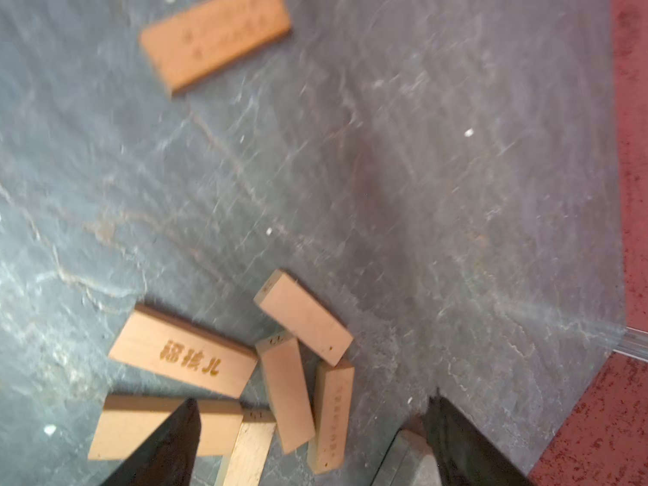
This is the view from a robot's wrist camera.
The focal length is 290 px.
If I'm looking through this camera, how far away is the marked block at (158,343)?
Roughly 0.151 metres
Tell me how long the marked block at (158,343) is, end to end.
Roughly 0.074 metres
